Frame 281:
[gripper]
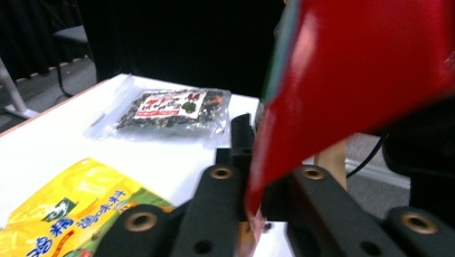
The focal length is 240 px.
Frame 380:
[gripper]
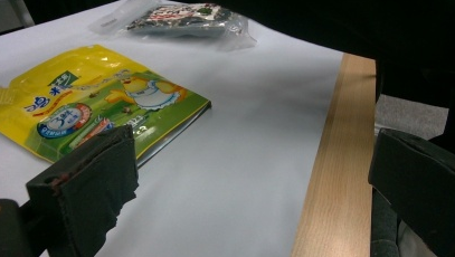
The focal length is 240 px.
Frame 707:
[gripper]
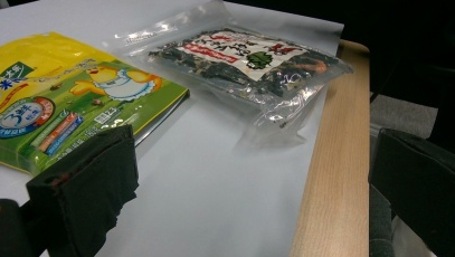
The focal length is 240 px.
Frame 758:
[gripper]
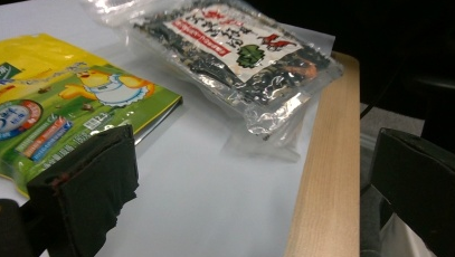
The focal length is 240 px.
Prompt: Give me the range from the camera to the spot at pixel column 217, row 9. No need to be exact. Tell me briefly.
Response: Approximately 290mm.

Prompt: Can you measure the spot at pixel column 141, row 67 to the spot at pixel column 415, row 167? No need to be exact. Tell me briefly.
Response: About 273mm apart.

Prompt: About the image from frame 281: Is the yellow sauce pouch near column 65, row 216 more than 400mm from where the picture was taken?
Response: no

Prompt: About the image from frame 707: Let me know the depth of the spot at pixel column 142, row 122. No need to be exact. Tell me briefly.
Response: 186mm from the camera.

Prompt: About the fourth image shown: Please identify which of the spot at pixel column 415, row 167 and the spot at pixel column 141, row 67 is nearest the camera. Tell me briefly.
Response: The spot at pixel column 415, row 167, it seems.

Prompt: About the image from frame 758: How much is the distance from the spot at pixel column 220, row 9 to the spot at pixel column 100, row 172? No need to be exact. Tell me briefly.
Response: Just about 273mm.

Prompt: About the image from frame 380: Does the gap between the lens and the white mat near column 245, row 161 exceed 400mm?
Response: no

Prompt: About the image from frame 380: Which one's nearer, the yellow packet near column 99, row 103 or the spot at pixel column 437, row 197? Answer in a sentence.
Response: The spot at pixel column 437, row 197 is closer.

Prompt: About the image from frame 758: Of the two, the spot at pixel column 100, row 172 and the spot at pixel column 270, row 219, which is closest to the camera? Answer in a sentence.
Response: The spot at pixel column 100, row 172 sits closer.

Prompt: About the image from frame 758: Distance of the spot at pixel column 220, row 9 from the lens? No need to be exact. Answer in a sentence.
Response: The spot at pixel column 220, row 9 sits about 290mm away.

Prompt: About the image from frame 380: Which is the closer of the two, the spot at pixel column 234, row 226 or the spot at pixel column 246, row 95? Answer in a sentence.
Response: It's the spot at pixel column 234, row 226.

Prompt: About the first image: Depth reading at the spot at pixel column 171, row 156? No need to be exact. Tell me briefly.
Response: Depth: 379mm.

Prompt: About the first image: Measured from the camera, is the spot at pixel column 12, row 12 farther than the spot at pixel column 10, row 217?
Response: yes

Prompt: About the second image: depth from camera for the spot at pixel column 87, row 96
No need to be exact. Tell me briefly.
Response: Looks like 227mm.

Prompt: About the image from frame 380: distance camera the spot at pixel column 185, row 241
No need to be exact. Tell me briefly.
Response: Close to 151mm.

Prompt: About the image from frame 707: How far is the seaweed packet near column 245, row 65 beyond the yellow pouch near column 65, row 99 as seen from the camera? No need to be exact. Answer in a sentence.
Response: The gap is 48mm.

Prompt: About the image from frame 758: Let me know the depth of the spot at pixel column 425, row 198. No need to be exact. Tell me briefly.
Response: Maybe 69mm.

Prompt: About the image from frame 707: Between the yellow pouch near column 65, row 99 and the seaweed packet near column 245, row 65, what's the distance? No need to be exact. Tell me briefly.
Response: Straight line: 157mm.

